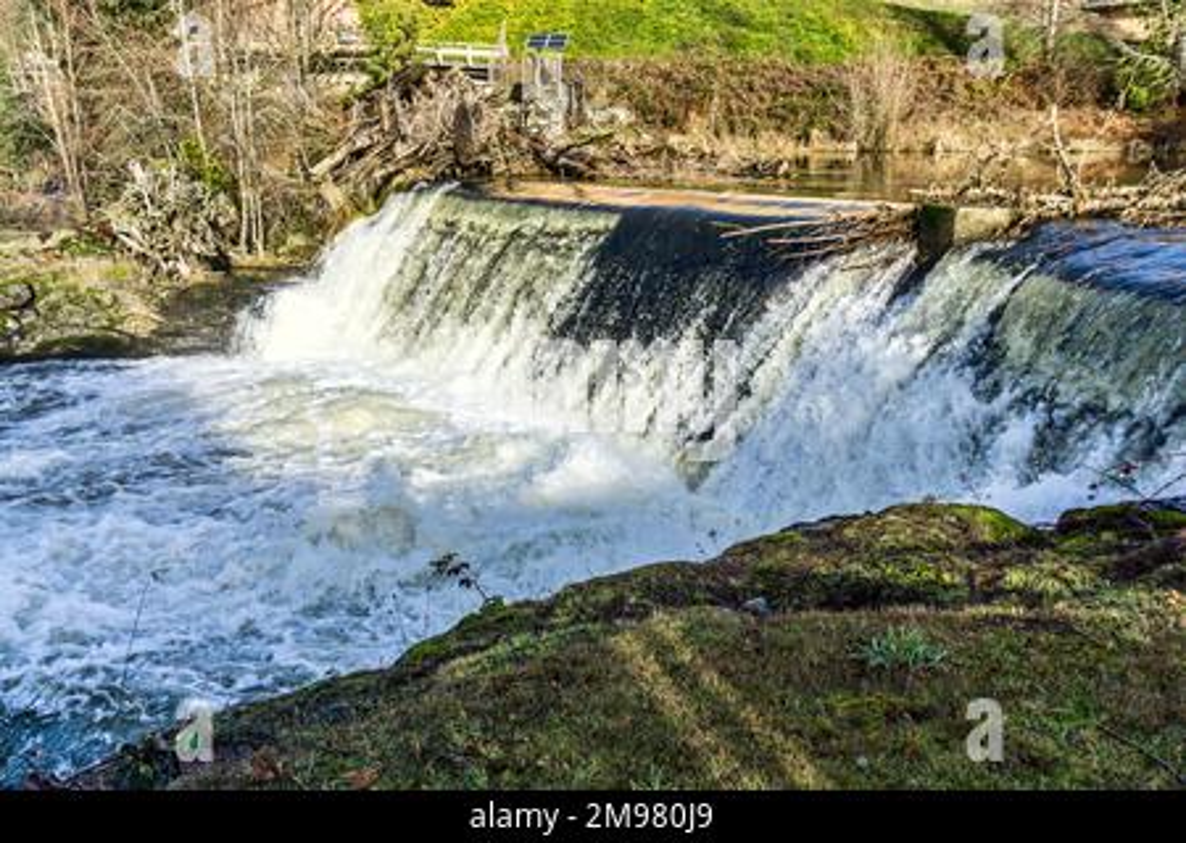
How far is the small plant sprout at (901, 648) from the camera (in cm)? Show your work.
Endpoints: (855, 650), (946, 650)
Actual size ≈ 37.2 cm
Apparent size = 946 − 855 = 91 px
Focal length ≈ 1050 px
Depth = focal length × actual size / apparent size = 1050 × 37.2 / 91 = 429.2 cm
